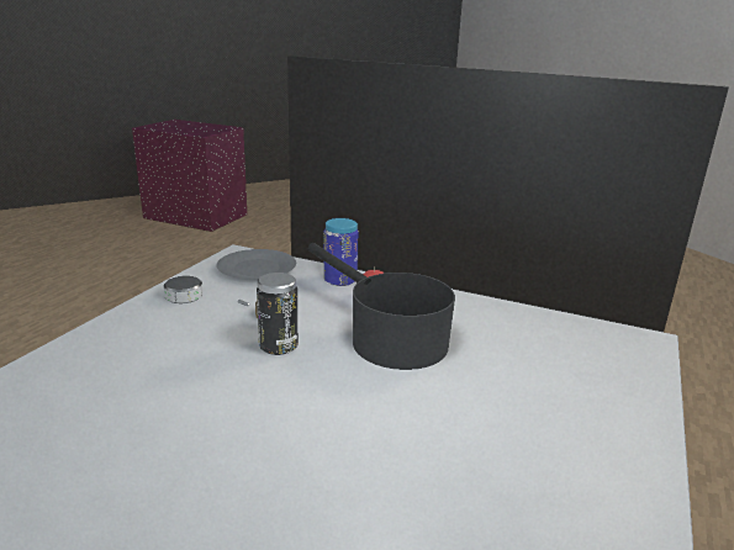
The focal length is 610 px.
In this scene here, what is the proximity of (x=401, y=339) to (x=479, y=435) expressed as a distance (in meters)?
0.231

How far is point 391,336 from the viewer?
1.113 metres

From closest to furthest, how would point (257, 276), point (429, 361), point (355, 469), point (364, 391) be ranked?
point (355, 469)
point (364, 391)
point (429, 361)
point (257, 276)

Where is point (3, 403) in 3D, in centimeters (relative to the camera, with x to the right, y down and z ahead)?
(-60.4, 21.4, 100.1)

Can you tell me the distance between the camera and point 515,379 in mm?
1124

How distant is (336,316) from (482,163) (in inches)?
26.06

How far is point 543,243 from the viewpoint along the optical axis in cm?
169.7

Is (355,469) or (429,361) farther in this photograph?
(429,361)

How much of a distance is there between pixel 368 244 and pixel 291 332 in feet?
2.638

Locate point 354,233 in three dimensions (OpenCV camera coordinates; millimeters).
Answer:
(-30, -98, 1435)

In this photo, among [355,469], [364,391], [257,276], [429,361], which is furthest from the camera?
[257,276]

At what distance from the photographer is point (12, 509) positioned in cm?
79.4

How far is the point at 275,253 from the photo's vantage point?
1621 millimetres

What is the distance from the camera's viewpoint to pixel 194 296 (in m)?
1.363

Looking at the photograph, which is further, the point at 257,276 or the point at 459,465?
the point at 257,276

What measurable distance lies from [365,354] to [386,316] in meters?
0.107

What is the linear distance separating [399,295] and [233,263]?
0.502m

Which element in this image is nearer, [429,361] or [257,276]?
[429,361]

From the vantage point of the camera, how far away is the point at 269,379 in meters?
1.096

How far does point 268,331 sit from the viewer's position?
1.148 meters

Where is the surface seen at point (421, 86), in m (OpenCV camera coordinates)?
(0.150, -0.520, 1.678)

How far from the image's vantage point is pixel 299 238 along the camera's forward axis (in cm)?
202.2

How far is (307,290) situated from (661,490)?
2.796 ft
